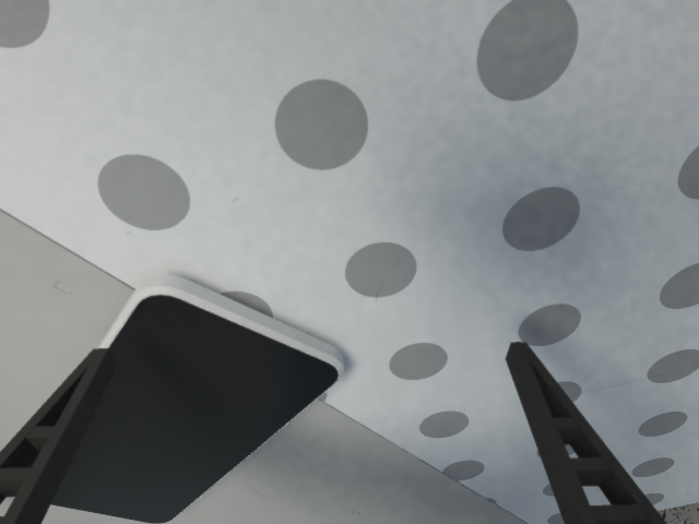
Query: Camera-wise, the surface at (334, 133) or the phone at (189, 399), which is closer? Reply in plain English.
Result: The surface at (334, 133) is nearer.
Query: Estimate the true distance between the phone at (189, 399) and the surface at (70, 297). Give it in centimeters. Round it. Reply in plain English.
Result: Around 5 cm, point to point.
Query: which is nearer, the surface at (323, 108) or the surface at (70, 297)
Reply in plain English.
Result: The surface at (323, 108) is in front.
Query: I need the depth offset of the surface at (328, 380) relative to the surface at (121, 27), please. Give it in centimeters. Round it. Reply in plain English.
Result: By about 6 cm.
